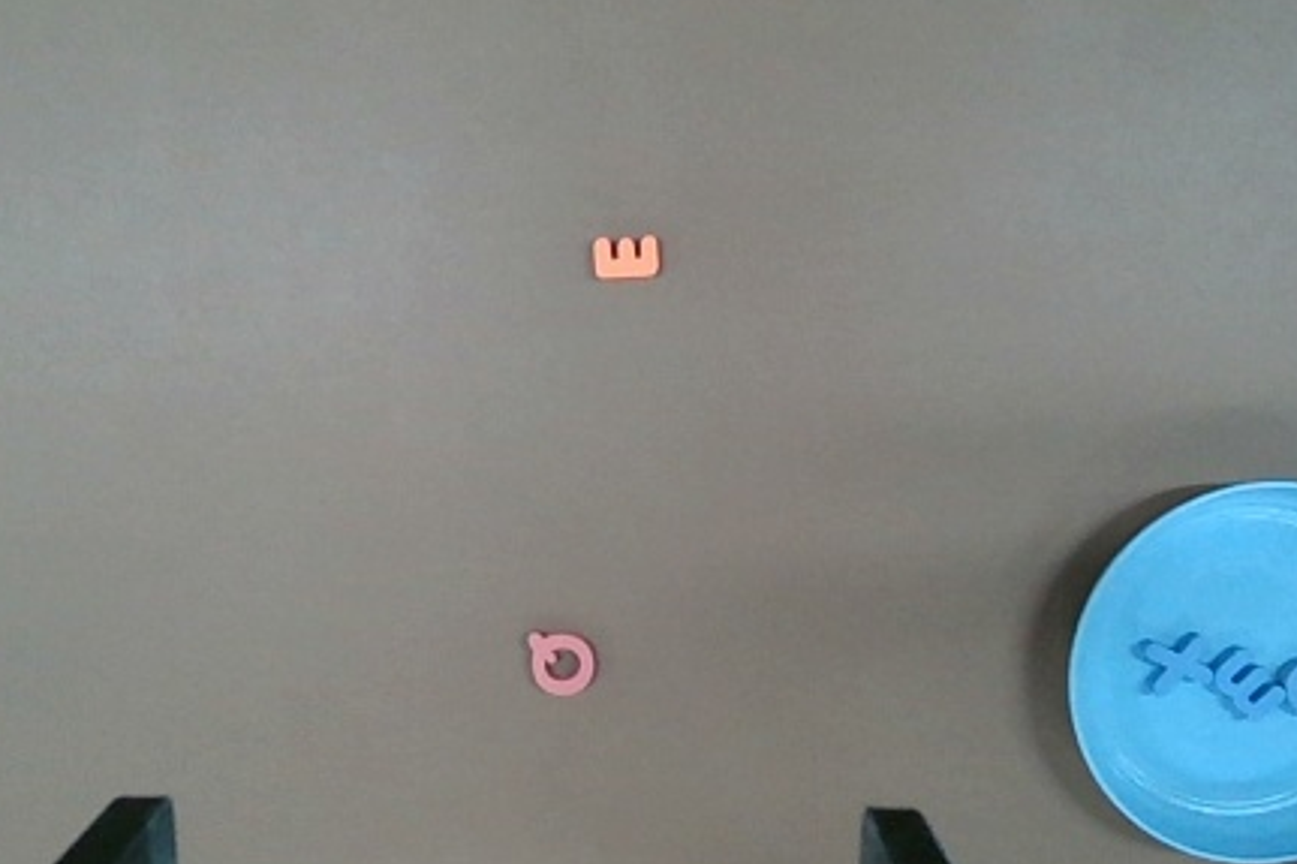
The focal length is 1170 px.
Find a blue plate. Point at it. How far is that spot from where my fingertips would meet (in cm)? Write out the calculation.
Where the fingertips would meet: pixel (520, 863), depth ≈ 16.4 cm
Blue plate: pixel (1268, 657), depth ≈ 60.3 cm
Ahead = object depth - fingertip depth = 60.3 - 16.4 = 43.9 cm
Right of the fingertips ≈ 36.2 cm
Down from the fingertips ≈ 6.0 cm
Distance = sqrt(ahead^2 + right^2 + down^2) = sqrt(43.9^2 + 36.2^2 + 6.0^2) = 57.2 cm
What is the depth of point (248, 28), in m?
0.586
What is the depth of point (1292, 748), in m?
0.608
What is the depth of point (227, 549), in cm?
61.0
